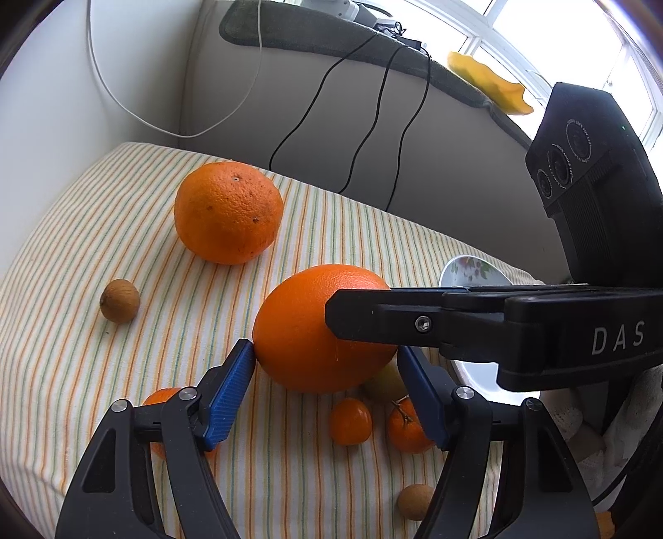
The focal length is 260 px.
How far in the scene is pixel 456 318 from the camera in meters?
0.062

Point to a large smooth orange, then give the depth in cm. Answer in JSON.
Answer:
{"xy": [314, 331], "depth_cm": 10.2}

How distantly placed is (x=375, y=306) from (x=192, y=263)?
0.436ft

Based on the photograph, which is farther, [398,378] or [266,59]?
[266,59]

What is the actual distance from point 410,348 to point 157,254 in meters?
0.168

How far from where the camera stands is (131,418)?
0.177 ft

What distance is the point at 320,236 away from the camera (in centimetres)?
21.4

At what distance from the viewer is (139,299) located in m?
0.121

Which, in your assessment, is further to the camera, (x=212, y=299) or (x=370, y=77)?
(x=370, y=77)

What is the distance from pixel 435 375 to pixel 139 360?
0.149 meters

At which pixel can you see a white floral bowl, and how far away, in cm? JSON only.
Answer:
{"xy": [468, 269], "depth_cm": 22.8}

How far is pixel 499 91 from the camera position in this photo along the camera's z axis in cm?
26.5

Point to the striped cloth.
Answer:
(103,257)

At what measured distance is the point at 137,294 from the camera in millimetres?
119

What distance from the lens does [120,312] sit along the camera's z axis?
108mm

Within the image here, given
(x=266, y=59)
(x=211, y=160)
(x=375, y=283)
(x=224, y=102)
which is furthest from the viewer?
(x=224, y=102)

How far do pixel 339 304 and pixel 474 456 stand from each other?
6.8cm

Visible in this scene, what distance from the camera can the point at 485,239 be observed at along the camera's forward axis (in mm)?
512

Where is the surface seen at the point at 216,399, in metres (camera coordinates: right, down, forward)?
(-0.037, 0.041, 0.072)

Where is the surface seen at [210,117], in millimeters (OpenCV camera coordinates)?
(-189, -257, 324)
